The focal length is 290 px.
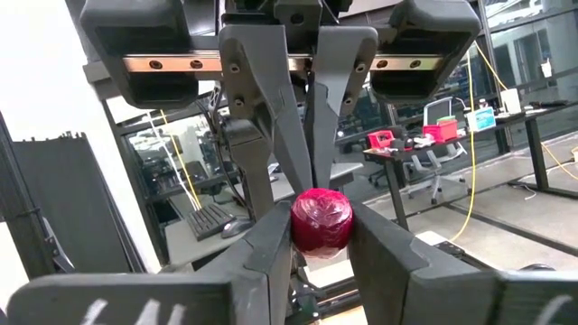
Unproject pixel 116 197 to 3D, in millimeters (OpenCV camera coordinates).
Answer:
(-1930, 378, 3133)

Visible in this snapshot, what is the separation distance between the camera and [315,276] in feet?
2.31

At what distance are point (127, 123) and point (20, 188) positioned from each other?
3.35 metres

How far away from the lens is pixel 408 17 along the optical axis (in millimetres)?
141

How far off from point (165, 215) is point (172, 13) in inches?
149.93

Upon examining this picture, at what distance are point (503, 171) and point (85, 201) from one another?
182.48 inches

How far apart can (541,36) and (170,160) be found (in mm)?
5219

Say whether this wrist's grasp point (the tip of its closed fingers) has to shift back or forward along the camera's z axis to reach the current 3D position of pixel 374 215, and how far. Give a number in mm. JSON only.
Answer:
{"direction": "back", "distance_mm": 18}

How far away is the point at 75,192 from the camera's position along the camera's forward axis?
2748 millimetres

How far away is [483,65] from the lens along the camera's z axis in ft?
12.49

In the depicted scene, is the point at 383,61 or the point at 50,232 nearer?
the point at 383,61

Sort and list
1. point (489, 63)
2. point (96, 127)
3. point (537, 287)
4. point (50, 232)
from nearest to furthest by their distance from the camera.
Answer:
1. point (537, 287)
2. point (50, 232)
3. point (96, 127)
4. point (489, 63)

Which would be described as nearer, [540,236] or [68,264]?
[68,264]

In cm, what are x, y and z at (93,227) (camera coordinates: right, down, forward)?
(-191.7, 62.5, 275.7)

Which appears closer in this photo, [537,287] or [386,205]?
[537,287]

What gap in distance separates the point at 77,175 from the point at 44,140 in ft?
1.37

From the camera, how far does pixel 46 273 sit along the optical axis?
1.564ft

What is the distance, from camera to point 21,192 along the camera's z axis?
46.8 cm

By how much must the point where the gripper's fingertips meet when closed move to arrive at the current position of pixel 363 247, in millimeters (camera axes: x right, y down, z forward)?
(9, 6, -26)

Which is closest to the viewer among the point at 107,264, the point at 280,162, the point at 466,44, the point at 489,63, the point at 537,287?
the point at 537,287

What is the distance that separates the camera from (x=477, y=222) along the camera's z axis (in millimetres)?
2540

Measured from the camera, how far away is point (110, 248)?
2806mm

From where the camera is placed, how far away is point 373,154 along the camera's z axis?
106.53 inches

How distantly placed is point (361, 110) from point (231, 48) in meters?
4.01

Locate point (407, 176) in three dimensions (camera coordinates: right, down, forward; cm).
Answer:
(152.6, 19.2, 394.6)

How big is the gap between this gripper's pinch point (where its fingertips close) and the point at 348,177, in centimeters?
109.2

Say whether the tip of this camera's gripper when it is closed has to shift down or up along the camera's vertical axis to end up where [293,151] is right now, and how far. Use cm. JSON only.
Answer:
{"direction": "up", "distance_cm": 2.3}
